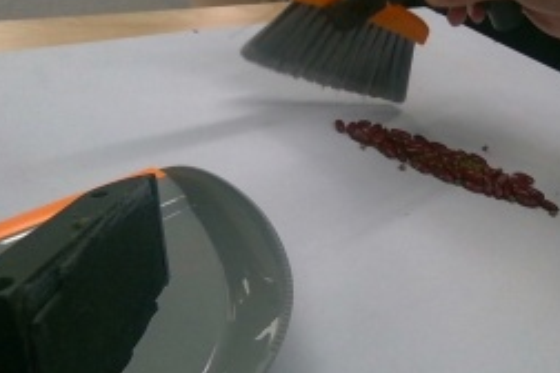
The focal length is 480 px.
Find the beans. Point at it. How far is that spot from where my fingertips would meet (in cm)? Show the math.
Where the fingertips would meet: pixel (393, 190), depth ~ 11.2 cm
Beans: pixel (447, 160), depth ~ 36.6 cm
Ahead = object depth - fingertip depth = 36.6 - 11.2 = 25.4 cm
Right of the fingertips ~ 6.3 cm
Down from the fingertips ~ -1.8 cm
Straight-line distance = sqrt(ahead**2 + right**2 + down**2) = sqrt(25.4**2 + 6.3**2 + (-1.8)**2) = 26.2 cm
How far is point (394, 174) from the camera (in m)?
0.336
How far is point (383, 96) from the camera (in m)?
0.398
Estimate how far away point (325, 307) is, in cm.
22.9
